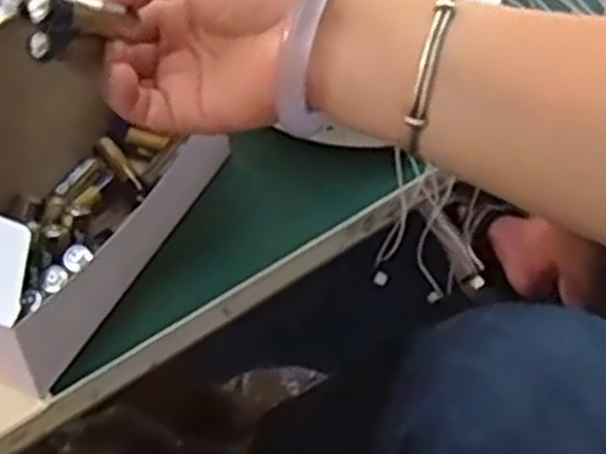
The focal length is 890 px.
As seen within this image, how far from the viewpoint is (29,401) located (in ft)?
1.213

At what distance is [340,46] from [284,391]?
587mm

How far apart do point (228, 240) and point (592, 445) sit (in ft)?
0.663

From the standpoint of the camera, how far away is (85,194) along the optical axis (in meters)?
0.436

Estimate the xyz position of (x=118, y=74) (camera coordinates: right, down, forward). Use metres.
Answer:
(-0.076, -0.063, 0.365)

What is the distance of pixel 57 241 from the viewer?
0.375 meters

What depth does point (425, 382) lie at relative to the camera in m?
0.466

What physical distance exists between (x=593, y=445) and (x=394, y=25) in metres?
0.226

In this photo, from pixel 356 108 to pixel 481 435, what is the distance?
0.622ft

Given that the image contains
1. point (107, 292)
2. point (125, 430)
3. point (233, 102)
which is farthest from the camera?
point (125, 430)

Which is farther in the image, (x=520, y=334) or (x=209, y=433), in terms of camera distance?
(x=209, y=433)

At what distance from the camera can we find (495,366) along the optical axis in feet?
1.496

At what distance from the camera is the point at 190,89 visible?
1.235 feet

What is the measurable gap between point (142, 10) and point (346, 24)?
0.299 ft

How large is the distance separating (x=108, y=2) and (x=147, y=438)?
0.536 meters

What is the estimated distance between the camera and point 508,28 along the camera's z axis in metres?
0.336

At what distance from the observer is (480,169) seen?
0.345 metres

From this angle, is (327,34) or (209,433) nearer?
(327,34)

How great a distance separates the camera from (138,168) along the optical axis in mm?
464

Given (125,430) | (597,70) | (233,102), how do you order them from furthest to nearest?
(125,430) → (233,102) → (597,70)

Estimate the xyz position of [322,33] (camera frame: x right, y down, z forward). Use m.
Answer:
(0.007, -0.073, 0.344)

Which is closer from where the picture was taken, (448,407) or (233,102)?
(233,102)

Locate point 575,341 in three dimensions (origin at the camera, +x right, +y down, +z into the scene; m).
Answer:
(0.136, 0.058, 0.460)
